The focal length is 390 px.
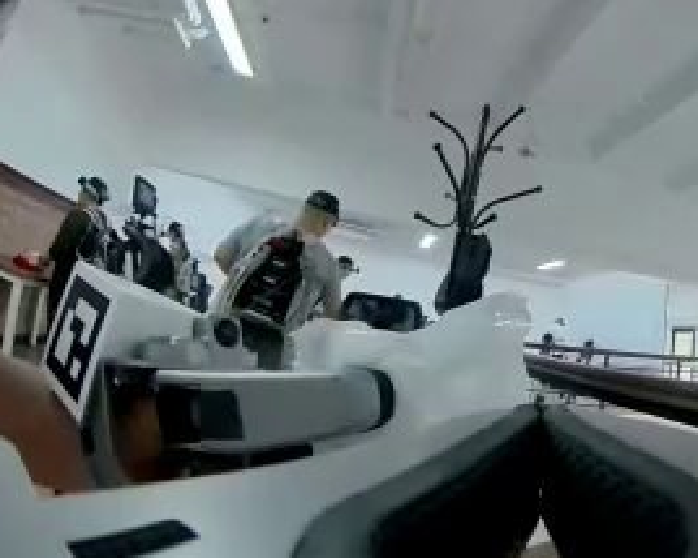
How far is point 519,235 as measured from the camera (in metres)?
5.712

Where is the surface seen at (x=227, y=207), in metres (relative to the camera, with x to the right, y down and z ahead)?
(-1.869, -1.032, 6.393)

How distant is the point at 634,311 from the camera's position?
5.749 m

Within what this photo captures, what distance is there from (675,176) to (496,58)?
3631 mm

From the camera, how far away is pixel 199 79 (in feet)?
18.509

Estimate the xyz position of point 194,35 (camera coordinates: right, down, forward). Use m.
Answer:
(-1.602, -2.107, 3.486)

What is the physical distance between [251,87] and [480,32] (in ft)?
11.263

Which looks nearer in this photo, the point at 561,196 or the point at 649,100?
the point at 649,100

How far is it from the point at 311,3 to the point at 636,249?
5878 mm

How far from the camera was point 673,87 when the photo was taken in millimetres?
2902

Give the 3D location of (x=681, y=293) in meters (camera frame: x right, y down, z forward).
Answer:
(5.703, 0.498, 5.315)

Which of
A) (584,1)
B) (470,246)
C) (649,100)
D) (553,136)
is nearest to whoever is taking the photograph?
(470,246)

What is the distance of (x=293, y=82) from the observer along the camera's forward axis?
17.427 feet

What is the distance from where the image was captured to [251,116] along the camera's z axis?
5.711 m

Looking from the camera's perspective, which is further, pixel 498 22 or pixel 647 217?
pixel 647 217

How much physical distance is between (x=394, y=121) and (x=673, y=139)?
12.973ft

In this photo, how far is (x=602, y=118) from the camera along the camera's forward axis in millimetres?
3988

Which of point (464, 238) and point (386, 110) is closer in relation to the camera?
point (464, 238)

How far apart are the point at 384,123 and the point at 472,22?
2204mm

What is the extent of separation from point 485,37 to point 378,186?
2.684 metres

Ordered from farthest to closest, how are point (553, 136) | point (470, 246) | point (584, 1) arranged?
point (553, 136) → point (584, 1) → point (470, 246)

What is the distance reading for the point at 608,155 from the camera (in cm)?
464.9

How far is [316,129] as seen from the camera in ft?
18.434
